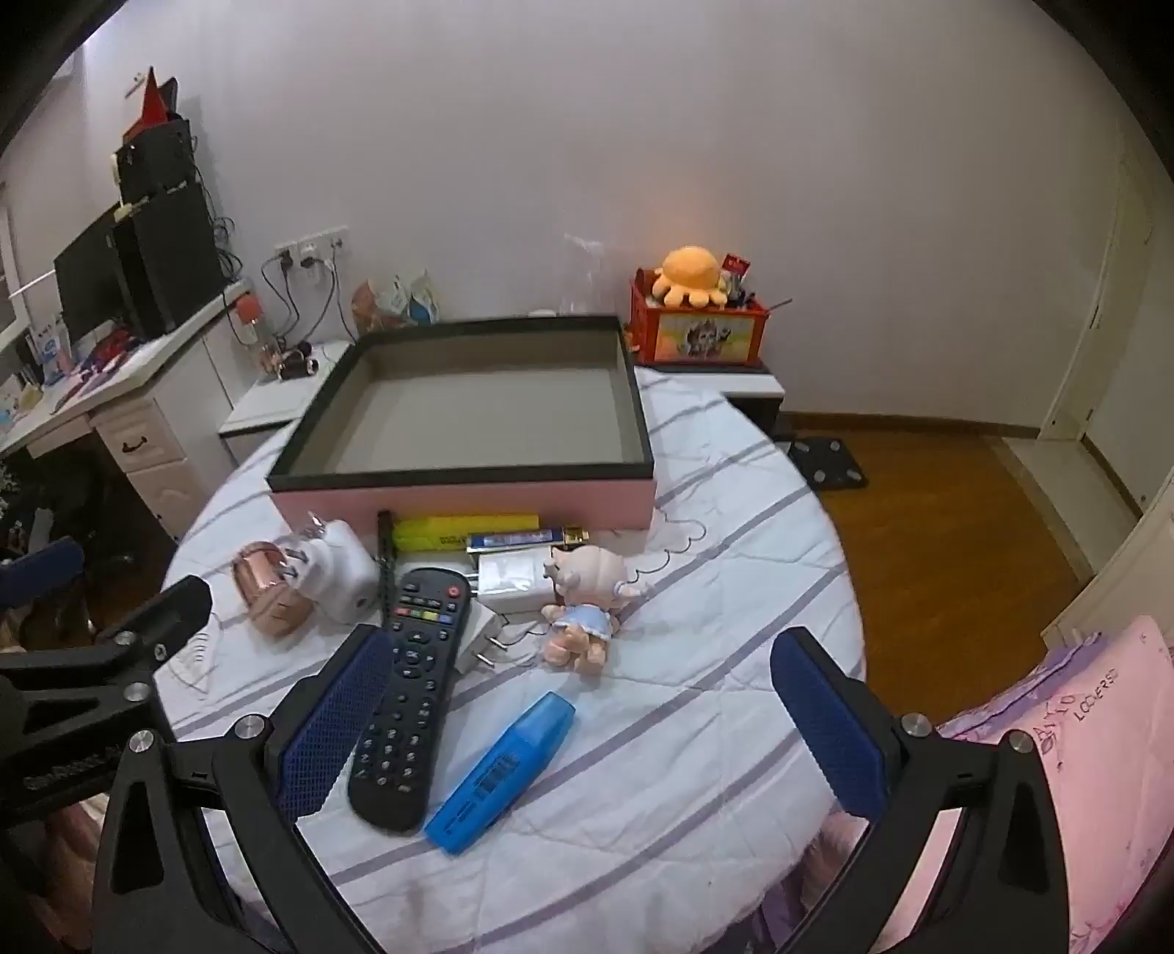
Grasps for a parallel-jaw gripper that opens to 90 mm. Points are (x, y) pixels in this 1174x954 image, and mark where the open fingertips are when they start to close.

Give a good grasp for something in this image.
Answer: [[468, 747], [543, 804]]

